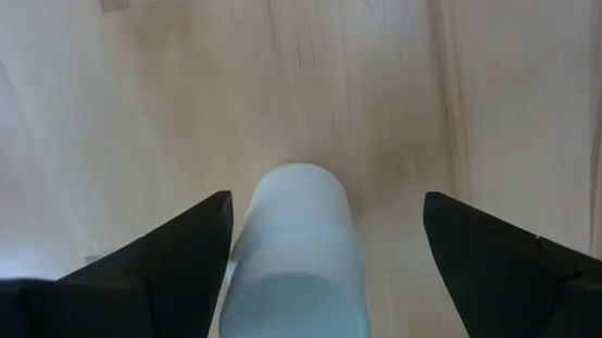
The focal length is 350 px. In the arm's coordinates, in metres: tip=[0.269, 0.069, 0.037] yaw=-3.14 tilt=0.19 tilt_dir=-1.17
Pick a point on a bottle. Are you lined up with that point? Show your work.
Bottle: pixel (296, 246)
Where the gripper would land: (331, 207)
Gap right in the image ~ -0.009 m
Gap up in the image ~ -0.001 m
Image right, in the arm's axes = (cos(yaw), sin(yaw)) = (cos(-3.14), sin(-3.14)) = (-1.000, -0.002)
Image up, in the arm's axes = (-sin(yaw), cos(yaw)) = (0.002, -1.000)
Move = gap right * image right + gap up * image up = -0.009 * (-1.000, -0.002) + (-0.001) * (0.002, -1.000) = (0.009, 0.001) m
New position = tip + move = (0.269, 0.069) + (0.009, 0.001) = (0.278, 0.070) m
Length of the move = sqrt(0.009**2 + 0.001**2) = 0.009 m
Lined up (within 0.02 m)? 0.009 < 0.02, so yes
